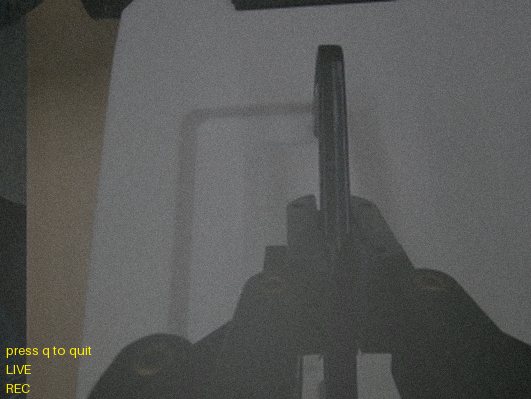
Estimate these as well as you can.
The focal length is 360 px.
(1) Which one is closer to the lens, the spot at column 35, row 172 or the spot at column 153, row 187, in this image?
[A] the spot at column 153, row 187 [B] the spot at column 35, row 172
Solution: A
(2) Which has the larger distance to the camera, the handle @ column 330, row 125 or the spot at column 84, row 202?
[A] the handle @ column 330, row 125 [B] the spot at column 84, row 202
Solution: B
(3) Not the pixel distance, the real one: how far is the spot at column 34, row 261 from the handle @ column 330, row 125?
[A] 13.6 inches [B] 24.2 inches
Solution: A
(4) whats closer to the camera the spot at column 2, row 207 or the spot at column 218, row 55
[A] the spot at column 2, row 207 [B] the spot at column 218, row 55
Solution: B
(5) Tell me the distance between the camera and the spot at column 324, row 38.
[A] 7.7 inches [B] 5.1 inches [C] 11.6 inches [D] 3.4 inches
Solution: A
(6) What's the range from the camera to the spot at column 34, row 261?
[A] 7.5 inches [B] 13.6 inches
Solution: B
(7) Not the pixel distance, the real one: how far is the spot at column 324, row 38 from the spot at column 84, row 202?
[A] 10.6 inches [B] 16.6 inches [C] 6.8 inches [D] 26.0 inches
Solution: A
